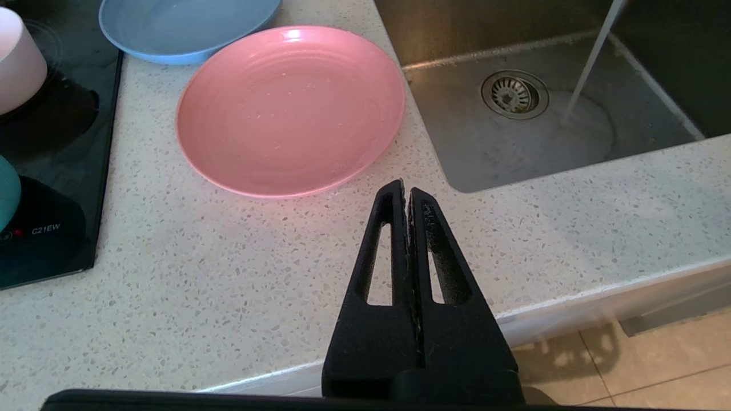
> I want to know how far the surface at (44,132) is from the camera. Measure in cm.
36.5 cm
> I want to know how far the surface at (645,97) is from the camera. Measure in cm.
62.1 cm
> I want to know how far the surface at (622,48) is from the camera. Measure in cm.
67.6 cm
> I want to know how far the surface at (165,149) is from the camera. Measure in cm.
35.1 cm
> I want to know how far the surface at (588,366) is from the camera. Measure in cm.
92.9 cm
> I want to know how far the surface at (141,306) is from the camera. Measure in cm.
27.6 cm
